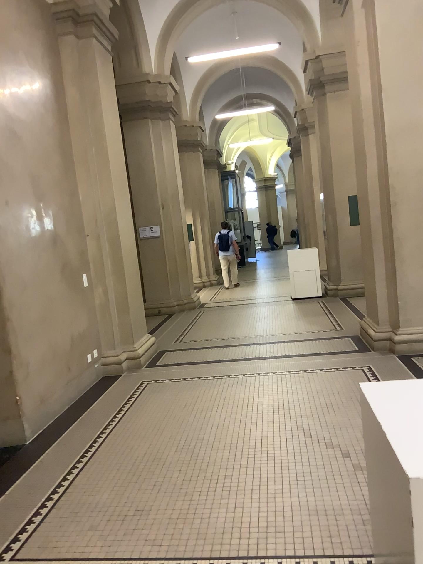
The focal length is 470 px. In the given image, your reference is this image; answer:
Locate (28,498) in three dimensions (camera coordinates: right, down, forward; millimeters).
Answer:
(-1146, 1399, 2953)

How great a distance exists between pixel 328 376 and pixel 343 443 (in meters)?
1.40

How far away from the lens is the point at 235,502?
266cm

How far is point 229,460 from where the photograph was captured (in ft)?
10.3

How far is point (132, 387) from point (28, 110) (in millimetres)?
2931

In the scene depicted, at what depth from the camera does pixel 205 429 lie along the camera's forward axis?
370cm

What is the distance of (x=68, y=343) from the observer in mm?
4812

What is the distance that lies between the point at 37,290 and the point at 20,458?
1447 millimetres

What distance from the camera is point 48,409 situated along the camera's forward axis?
169 inches

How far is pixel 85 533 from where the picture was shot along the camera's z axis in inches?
100

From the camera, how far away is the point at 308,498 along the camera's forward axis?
2619mm

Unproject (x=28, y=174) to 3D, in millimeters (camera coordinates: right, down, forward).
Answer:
(-1666, -932, 4293)

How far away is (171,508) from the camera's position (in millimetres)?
2670

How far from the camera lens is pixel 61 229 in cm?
493

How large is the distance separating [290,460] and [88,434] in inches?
68.6

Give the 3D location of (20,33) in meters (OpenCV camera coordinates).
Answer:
(-1.76, -2.24, 4.33)

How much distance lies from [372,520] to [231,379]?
337cm
